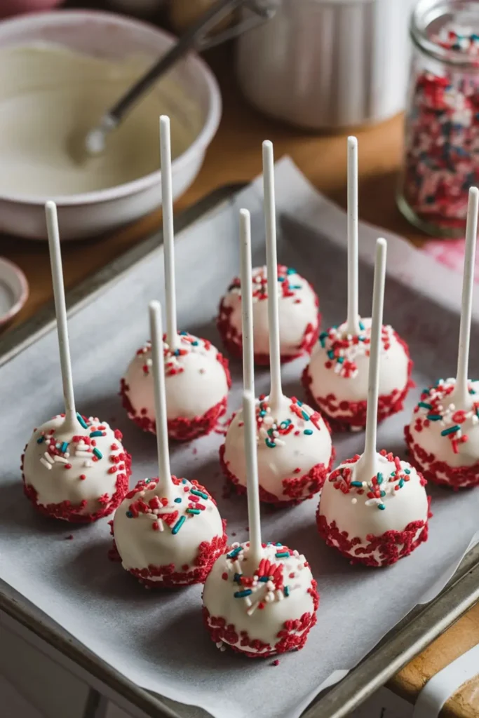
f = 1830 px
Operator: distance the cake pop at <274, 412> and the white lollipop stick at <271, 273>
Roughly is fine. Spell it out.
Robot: six centimetres
